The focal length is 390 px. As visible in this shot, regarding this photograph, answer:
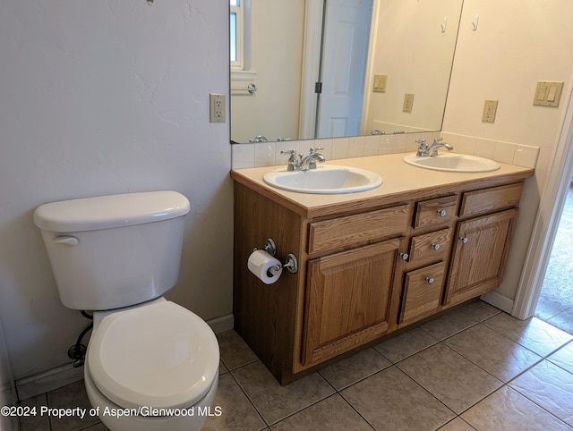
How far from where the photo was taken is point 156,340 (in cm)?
115

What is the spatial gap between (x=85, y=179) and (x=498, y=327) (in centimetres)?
208

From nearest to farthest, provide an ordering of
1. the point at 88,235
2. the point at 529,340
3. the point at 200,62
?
the point at 88,235, the point at 200,62, the point at 529,340

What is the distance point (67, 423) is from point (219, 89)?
1340mm

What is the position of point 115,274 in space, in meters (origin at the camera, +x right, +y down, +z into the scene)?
(-0.57, 0.20, 1.32)

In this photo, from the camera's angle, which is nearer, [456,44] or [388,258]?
[388,258]

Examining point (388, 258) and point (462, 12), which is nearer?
point (388, 258)

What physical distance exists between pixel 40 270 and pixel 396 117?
1847 mm

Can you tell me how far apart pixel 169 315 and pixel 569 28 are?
6.84ft

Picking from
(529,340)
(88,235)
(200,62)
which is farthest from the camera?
(529,340)

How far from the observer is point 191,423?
100cm

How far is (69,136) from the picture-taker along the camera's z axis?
131 centimetres

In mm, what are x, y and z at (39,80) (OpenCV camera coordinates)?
(-768, -419, 1221)

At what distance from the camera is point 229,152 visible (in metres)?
1.64

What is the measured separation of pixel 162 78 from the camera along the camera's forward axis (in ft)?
4.62

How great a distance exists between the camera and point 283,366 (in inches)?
61.4

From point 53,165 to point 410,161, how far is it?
1577mm

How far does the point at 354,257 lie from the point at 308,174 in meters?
0.44

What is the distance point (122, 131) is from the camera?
1390mm

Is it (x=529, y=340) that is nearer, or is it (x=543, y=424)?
(x=543, y=424)

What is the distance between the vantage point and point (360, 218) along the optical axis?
4.70ft

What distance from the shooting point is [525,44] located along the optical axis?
1926mm

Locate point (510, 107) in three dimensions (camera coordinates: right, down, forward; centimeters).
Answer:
(116, -56, 203)
